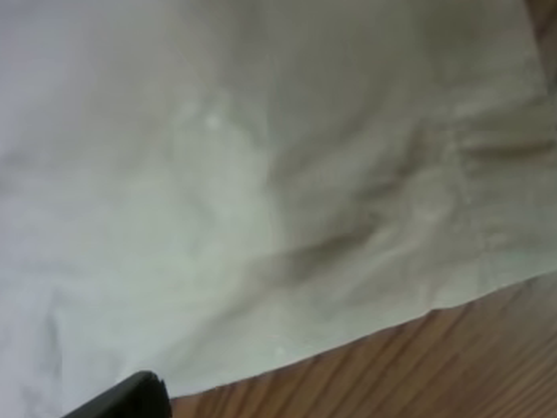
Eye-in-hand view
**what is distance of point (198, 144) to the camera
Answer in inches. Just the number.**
6.8

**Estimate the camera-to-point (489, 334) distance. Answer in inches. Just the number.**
7.2

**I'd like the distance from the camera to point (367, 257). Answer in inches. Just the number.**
7.0

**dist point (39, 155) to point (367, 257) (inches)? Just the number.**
4.6

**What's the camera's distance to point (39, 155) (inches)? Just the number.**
7.5

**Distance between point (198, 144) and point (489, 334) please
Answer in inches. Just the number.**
4.8

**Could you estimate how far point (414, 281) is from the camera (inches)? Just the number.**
7.0

